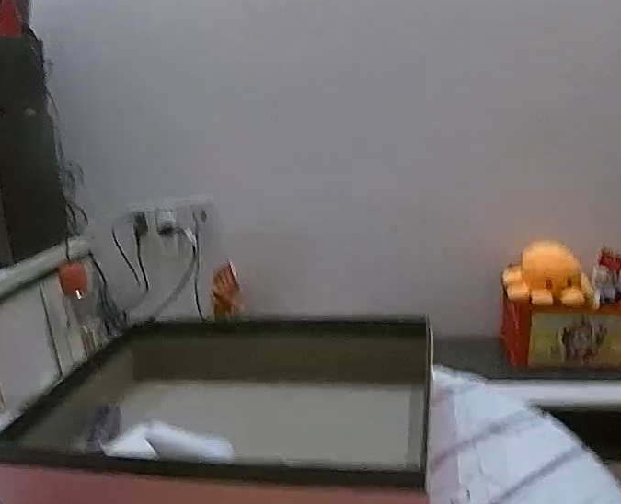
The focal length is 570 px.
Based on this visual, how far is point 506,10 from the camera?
1270 millimetres

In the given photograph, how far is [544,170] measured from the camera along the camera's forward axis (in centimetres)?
133.4

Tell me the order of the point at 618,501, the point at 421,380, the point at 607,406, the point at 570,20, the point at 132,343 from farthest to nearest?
the point at 570,20 > the point at 607,406 > the point at 132,343 > the point at 421,380 > the point at 618,501

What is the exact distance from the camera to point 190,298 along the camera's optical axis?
1.521m

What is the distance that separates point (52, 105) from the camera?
1455 millimetres

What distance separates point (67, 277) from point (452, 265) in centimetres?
93.2

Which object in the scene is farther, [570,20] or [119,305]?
[119,305]

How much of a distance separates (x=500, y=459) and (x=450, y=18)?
121.5cm

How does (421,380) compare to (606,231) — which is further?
(606,231)

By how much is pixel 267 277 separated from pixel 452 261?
1.561 feet

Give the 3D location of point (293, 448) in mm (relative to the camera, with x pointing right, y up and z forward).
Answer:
(-12, -136, 380)

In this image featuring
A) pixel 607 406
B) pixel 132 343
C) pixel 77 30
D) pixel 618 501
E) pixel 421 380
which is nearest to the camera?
pixel 618 501

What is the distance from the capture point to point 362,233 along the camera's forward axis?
1.431 m

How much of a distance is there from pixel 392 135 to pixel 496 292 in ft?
1.562

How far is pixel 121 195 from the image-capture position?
1498 millimetres

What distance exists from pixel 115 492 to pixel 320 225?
1181 millimetres

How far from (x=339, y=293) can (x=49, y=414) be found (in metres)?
1.122

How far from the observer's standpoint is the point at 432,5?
1296 mm

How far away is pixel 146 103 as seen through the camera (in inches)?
56.62

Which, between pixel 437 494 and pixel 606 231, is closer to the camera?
pixel 437 494

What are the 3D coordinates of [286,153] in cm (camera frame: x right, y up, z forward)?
(-5.9, 25.1, 141.6)

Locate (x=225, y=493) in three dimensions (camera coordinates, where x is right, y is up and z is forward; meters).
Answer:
(-0.045, -0.122, 0.271)

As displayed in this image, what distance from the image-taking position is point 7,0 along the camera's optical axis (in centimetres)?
120.6
